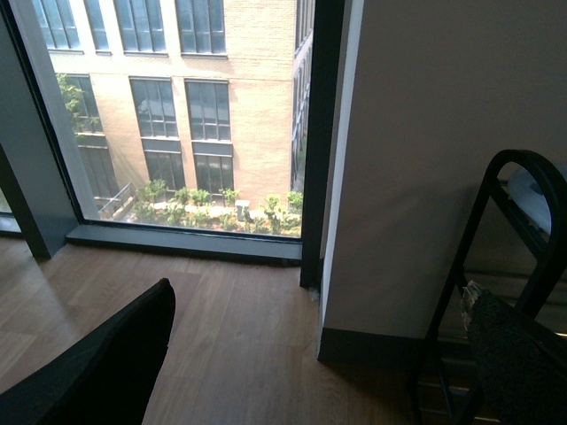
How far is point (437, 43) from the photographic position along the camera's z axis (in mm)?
424

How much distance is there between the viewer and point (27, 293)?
983mm

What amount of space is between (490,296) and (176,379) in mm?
777

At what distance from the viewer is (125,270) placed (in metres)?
1.065

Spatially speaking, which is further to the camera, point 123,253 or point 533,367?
point 123,253

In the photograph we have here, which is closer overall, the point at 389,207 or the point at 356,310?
the point at 389,207

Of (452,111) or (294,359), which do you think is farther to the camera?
(294,359)

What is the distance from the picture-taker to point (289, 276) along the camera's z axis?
1.004 metres

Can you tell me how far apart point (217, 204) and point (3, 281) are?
26.09 inches

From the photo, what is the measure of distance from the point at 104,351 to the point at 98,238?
4.015ft

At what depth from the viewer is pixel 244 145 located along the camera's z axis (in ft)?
3.226

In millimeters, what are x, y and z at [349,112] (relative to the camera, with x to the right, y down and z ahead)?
(93, -147, 495)

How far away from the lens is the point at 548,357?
69 millimetres

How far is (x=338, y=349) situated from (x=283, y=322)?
0.158 m

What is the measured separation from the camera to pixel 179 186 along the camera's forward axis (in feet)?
3.613

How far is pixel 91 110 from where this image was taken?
1.007 metres

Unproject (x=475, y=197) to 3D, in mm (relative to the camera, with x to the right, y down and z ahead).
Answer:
(285, -29, 522)

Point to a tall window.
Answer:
(178, 116)
